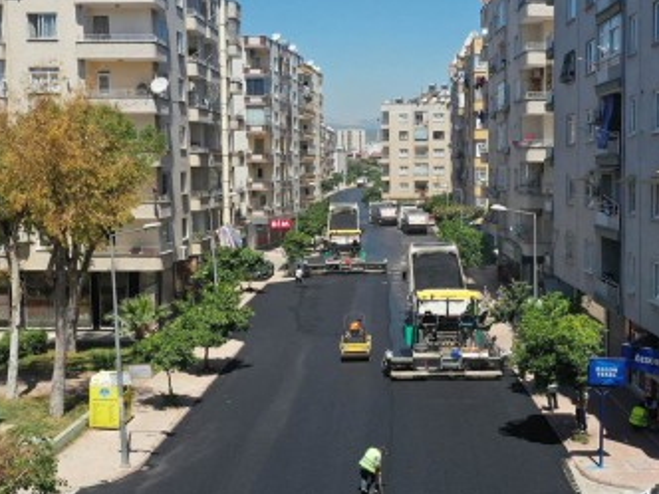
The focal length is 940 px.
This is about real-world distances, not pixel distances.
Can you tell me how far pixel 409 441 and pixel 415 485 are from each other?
14.7 ft

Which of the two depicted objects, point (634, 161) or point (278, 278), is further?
point (278, 278)

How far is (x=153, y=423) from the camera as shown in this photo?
36981 millimetres

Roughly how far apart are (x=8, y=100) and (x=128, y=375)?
15.6 meters

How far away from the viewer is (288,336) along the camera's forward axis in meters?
54.3

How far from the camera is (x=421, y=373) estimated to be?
139 ft

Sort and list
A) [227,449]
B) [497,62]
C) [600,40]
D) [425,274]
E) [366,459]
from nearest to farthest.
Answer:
[366,459], [227,449], [600,40], [425,274], [497,62]

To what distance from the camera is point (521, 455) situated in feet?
103

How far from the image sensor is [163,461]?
106 ft

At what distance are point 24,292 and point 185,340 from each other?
69.3 feet

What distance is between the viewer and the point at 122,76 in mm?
55185

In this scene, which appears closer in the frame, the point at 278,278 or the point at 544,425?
the point at 544,425

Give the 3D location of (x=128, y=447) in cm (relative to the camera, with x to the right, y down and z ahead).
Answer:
(-662, 663, 3195)

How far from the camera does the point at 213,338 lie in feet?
137

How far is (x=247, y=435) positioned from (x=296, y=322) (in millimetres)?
23965

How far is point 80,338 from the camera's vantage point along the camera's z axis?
55.4m

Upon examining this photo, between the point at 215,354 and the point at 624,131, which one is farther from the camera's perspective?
the point at 215,354

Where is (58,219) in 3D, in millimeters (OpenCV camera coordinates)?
(-10193, -1063, 36571)

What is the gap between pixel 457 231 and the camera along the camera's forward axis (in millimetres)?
76543

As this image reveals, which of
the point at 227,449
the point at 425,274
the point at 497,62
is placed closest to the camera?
the point at 227,449

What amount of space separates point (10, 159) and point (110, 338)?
821 inches

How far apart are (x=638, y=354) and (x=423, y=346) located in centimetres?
1356

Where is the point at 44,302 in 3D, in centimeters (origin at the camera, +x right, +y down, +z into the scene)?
(-1678, 328, 5746)
